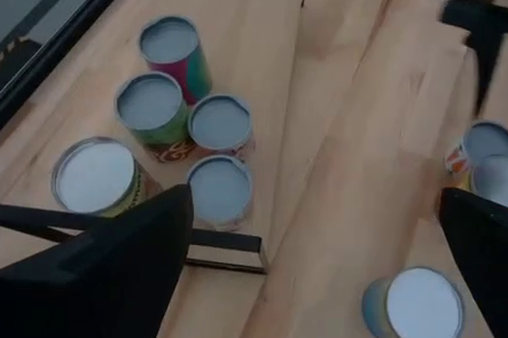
The photo places the silver-topped can at <218, 123> at a depth of thirty-seven centimetres.
The overall length of the green can at <153, 112> works out to nine centimetres.
The breadth of the silver-topped can at <218, 123> is about six centimetres.
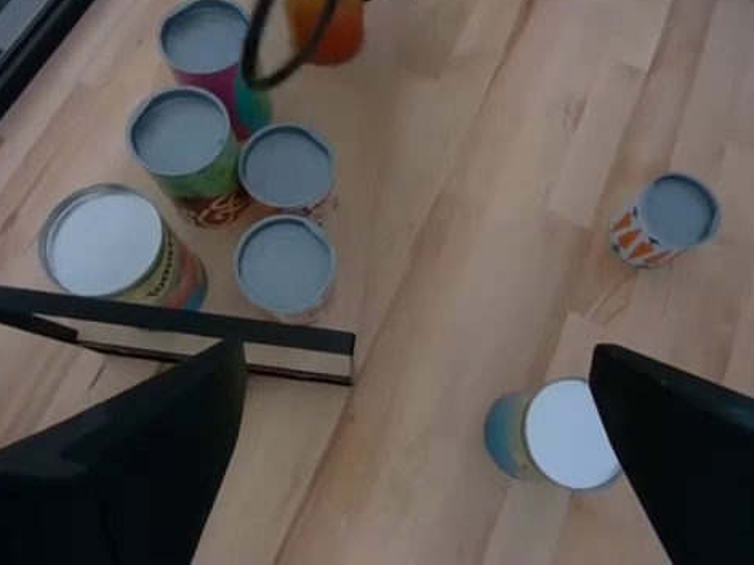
The photo places the white-topped can at <548, 445> at a depth of thirty-one centimetres.
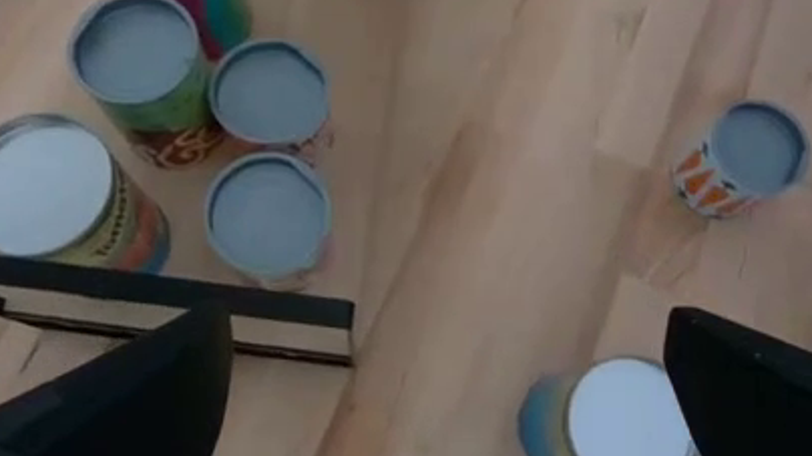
The photo places the white-topped can at <603, 432> at a depth of thirty-one centimetres.
